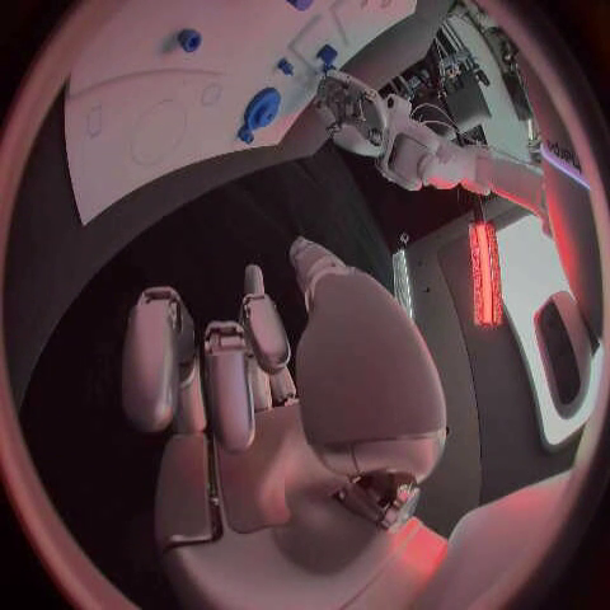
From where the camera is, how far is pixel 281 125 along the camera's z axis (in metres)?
0.279

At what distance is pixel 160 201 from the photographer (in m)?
0.191

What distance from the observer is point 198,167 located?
0.217 meters

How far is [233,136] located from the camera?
20.5 centimetres

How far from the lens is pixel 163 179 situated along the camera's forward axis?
16.6 cm

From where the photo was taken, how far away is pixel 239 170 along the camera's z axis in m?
0.339

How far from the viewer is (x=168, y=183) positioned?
0.594 feet

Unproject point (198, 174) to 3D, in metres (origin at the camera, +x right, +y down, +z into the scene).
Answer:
(-0.172, -0.177, 0.232)

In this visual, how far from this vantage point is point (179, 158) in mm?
154

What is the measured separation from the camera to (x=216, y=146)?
19.6 centimetres

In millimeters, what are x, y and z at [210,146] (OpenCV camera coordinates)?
(-126, -178, 185)
